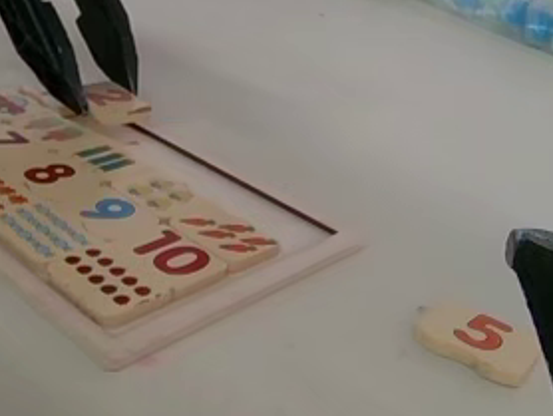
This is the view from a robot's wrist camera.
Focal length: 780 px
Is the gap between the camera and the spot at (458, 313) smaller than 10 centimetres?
No.
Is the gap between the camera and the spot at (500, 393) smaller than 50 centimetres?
Yes.
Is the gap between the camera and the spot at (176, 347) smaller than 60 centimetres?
Yes.
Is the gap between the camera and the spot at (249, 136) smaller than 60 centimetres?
Yes.
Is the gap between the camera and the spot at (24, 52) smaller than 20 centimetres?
No.
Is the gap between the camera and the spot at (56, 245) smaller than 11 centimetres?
No.
